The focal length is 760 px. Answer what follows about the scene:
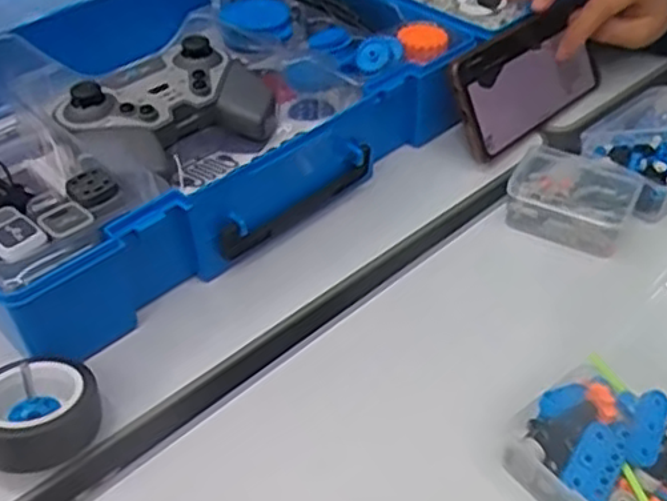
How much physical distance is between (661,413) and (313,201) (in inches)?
9.29

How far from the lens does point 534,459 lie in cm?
34.0

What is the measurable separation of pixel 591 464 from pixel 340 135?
0.799ft

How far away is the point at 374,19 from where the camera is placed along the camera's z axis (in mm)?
584

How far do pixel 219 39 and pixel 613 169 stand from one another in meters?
0.301

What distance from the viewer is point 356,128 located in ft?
1.594

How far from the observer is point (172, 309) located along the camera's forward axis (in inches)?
17.44

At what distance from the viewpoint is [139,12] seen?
2.026ft

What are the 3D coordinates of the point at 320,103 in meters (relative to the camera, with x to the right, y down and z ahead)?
(-0.010, -0.107, 0.550)

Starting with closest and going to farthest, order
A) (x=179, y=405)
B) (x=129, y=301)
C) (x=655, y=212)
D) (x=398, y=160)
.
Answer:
(x=179, y=405)
(x=129, y=301)
(x=655, y=212)
(x=398, y=160)

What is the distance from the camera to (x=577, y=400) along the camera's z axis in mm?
358

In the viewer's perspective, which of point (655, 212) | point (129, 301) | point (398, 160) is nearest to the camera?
point (129, 301)

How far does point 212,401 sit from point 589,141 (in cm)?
30.0

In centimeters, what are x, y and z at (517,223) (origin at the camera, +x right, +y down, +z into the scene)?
(11.8, -1.8, 48.5)

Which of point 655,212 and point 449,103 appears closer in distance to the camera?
point 655,212

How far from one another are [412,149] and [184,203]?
0.664 ft

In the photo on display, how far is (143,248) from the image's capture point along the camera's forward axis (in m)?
0.417

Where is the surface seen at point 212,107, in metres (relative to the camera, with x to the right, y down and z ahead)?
(-0.081, -0.096, 0.507)

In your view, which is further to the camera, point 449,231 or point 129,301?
point 449,231

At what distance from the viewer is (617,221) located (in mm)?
462

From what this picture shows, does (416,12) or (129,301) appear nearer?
(129,301)

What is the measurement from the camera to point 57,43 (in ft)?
1.883

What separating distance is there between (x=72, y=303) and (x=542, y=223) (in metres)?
0.285
